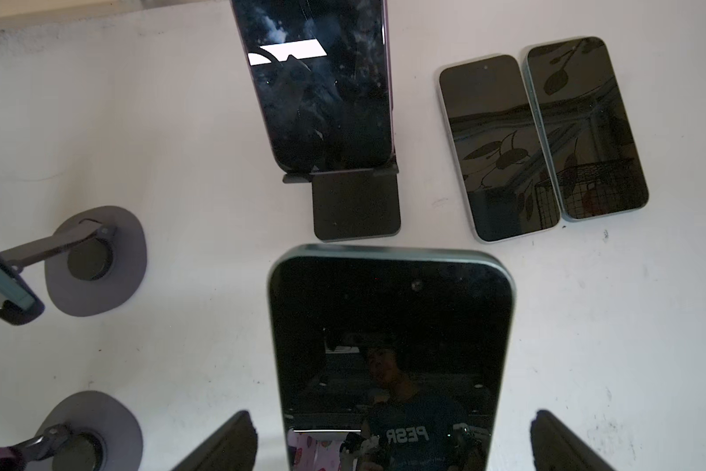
- Which sideways direction should the gripper take to stay clear of the black folding stand near (355, 197)?
- Right
- Suppose the gripper slides to the right. Is it moving toward the dark phone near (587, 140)? Write 1 for yes and 0 for no.
- 1
- Should the gripper go up or down in the frame to retreat from the dark phone?
- Down
